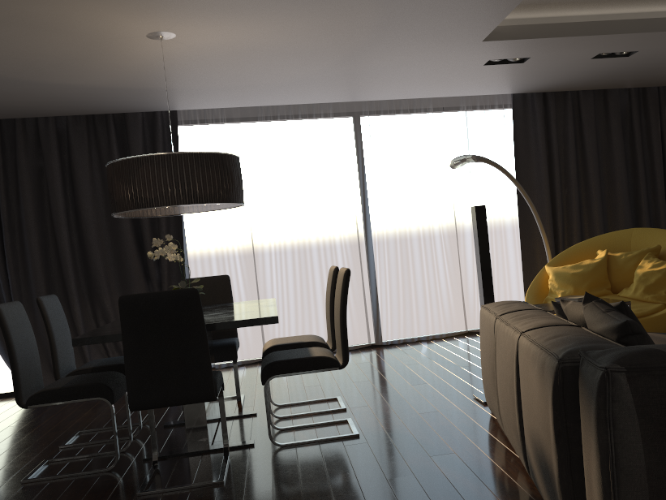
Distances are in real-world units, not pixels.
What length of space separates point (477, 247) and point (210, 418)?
1981 mm

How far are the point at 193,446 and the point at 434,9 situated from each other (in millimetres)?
2987

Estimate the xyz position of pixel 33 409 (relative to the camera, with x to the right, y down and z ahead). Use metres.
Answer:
(-2.48, 1.33, 6.11)

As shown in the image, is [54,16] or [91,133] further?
[91,133]

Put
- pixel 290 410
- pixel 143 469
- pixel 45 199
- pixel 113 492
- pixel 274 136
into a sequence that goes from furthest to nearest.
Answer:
pixel 274 136 → pixel 45 199 → pixel 290 410 → pixel 143 469 → pixel 113 492

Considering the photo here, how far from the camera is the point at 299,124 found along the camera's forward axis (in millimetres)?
7432

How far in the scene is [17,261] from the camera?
672cm

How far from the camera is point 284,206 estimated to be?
739 cm

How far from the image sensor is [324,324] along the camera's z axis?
7.39m

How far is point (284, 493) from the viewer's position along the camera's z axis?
10.7 ft

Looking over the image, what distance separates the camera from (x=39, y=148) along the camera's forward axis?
6.82m

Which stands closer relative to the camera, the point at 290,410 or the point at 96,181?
the point at 290,410

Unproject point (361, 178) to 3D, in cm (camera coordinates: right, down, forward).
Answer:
(30, -75, 753)

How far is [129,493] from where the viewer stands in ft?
11.5

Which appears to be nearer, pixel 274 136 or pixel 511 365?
pixel 511 365

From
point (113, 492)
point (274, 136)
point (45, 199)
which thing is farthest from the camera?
point (274, 136)

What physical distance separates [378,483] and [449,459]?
424mm

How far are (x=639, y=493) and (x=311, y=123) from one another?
6001 mm

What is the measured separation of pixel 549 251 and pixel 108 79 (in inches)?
165

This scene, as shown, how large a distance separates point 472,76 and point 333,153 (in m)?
1.76

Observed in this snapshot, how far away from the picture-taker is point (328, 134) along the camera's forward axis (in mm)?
7413

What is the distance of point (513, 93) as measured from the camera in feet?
24.6

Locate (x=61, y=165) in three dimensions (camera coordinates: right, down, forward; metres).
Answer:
(-2.50, -0.77, 6.81)
